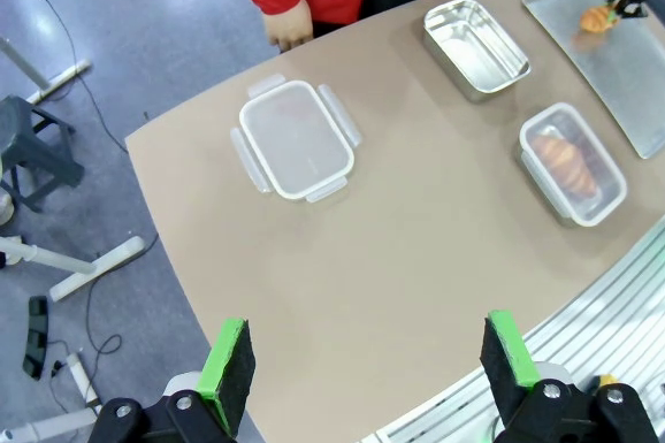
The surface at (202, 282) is 0.000 meters above the table.
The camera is 0.593 meters above the table.
